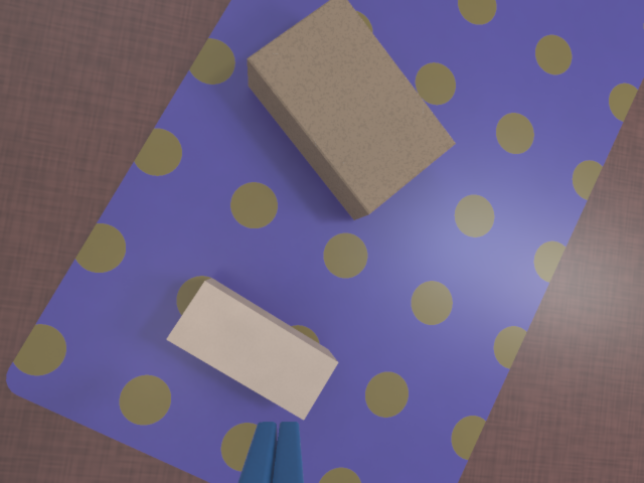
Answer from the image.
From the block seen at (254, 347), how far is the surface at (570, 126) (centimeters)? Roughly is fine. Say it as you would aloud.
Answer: Twenty-two centimetres.
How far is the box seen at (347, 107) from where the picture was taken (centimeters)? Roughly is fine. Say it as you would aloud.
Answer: Nineteen centimetres.
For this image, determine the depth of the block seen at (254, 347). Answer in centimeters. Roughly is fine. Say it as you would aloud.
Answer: Nineteen centimetres.
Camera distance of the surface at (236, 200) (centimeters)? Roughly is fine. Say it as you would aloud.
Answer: Twenty-two centimetres.
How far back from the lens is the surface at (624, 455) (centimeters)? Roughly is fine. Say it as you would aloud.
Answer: Twenty-five centimetres.
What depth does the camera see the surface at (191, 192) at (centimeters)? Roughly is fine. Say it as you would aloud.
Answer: Twenty-one centimetres.
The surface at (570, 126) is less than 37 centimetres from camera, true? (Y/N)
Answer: Y.
